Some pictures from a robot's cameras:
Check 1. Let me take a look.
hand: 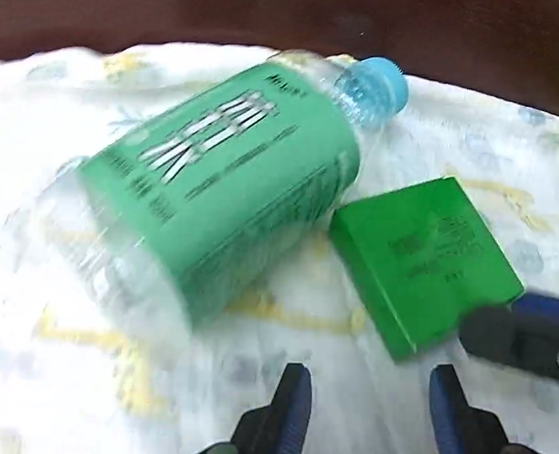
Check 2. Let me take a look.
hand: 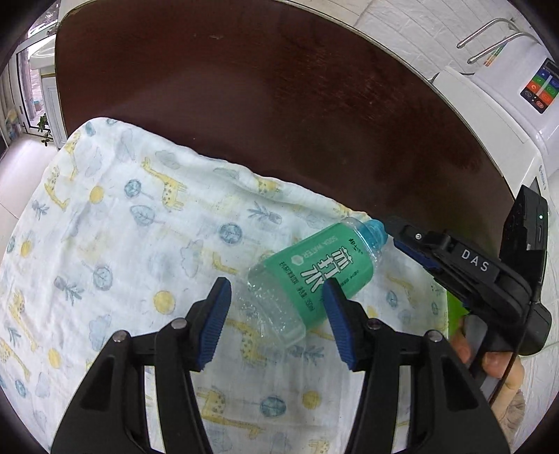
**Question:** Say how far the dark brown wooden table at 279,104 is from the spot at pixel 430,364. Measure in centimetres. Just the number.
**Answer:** 16.8

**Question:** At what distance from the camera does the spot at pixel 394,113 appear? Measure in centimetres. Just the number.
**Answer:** 12.1

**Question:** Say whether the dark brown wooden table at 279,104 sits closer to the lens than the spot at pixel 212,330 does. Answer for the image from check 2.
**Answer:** no

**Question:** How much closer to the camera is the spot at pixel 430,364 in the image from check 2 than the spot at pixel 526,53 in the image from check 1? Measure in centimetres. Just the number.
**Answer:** 13.0

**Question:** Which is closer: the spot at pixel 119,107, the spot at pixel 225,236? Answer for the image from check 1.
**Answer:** spot at pixel 225,236

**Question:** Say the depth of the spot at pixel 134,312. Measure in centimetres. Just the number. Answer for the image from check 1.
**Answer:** 9.7

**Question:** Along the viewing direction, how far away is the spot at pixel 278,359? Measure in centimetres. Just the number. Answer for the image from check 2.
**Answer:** 14.2

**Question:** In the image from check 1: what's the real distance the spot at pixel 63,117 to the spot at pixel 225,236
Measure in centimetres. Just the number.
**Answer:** 13.3

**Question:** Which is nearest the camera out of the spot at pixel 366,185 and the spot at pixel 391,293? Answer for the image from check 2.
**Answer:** spot at pixel 366,185

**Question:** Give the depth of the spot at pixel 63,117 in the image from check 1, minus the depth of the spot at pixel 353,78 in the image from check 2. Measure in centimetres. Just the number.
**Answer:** 6.9

